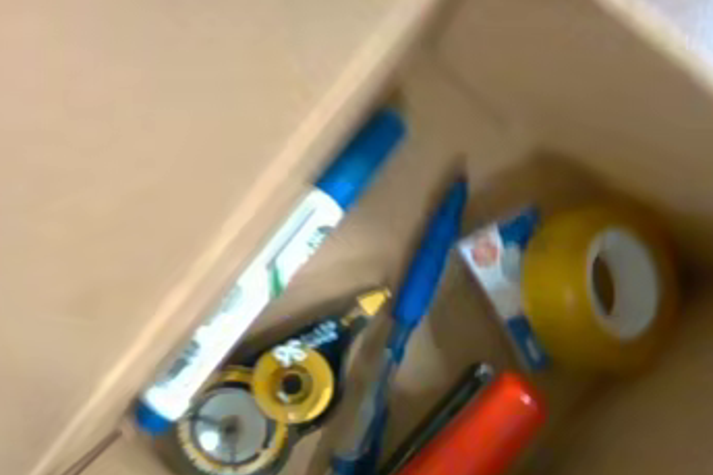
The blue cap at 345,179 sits 23.6 cm from the camera.
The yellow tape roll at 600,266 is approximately 5.2 cm in width.
